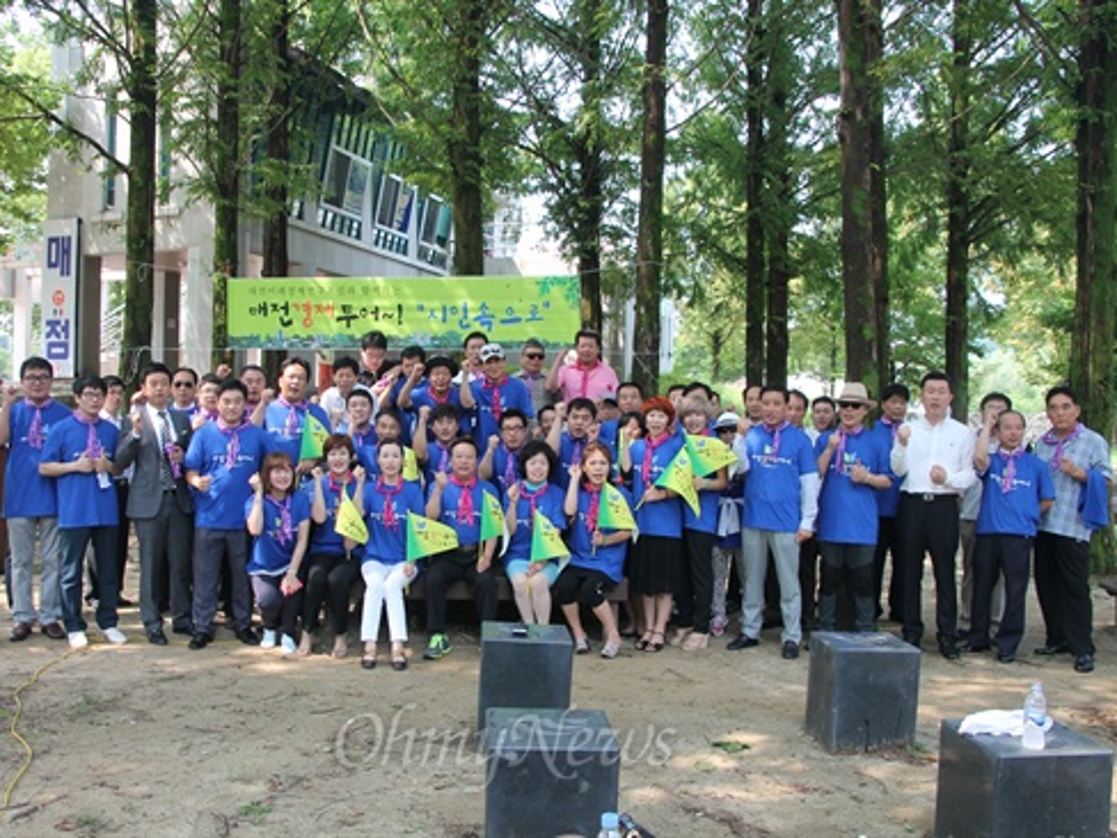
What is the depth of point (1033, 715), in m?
3.977
